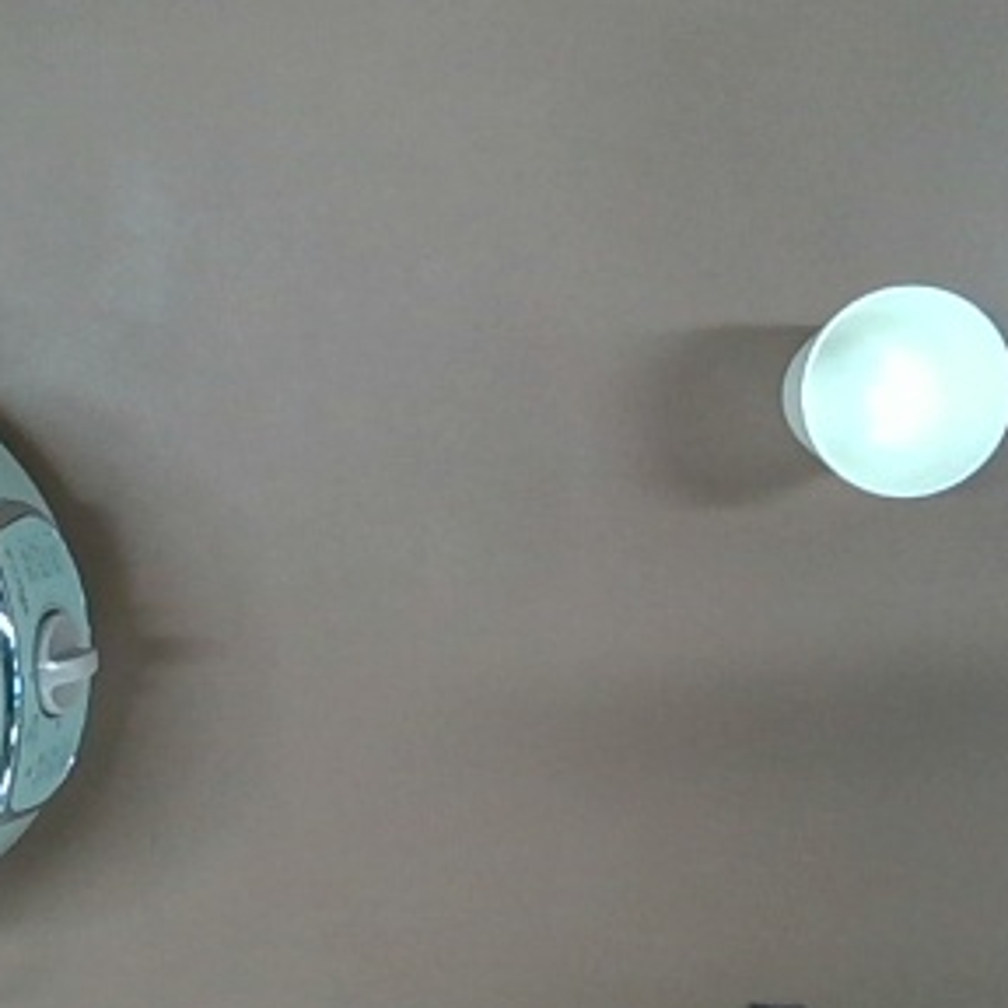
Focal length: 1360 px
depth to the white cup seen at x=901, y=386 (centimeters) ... 49.7
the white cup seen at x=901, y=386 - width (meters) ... 0.077
